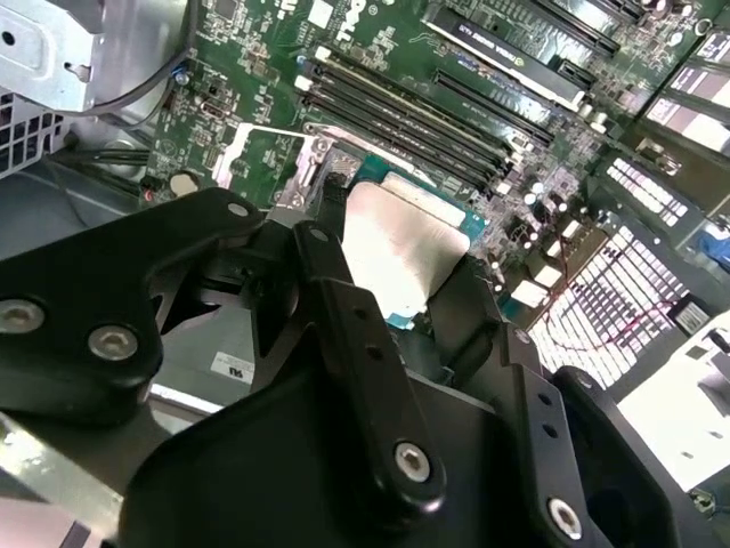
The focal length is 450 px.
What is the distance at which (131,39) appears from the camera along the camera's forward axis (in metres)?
0.29

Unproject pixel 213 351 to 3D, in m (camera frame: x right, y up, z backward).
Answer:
(-0.092, -0.049, -0.280)

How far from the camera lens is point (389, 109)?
29.6 centimetres

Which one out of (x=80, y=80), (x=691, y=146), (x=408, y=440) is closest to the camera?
(x=408, y=440)

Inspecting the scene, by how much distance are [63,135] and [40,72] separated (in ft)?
0.41

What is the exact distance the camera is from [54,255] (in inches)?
2.75

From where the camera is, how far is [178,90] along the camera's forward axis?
0.30 m

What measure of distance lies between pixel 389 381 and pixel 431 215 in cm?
7.8

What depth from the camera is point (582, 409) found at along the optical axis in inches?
4.01

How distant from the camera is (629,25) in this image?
0.27 metres

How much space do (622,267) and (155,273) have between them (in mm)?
284

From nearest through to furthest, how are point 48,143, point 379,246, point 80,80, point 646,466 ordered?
point 646,466 < point 379,246 < point 80,80 < point 48,143

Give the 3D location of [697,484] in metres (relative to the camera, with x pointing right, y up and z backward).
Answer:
(0.406, -0.258, -0.543)

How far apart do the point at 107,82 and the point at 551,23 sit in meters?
0.29

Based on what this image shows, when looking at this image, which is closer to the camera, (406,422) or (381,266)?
(406,422)

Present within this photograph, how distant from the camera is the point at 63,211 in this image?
31.2 centimetres

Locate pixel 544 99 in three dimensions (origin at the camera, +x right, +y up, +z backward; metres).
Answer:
(0.116, 0.109, -0.286)

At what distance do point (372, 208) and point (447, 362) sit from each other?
0.05m

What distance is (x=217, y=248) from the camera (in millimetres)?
96

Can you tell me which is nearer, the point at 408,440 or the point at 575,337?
the point at 408,440

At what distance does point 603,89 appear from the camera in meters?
0.29

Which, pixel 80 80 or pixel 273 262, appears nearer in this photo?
pixel 273 262

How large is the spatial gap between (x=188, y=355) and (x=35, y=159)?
17.7 cm
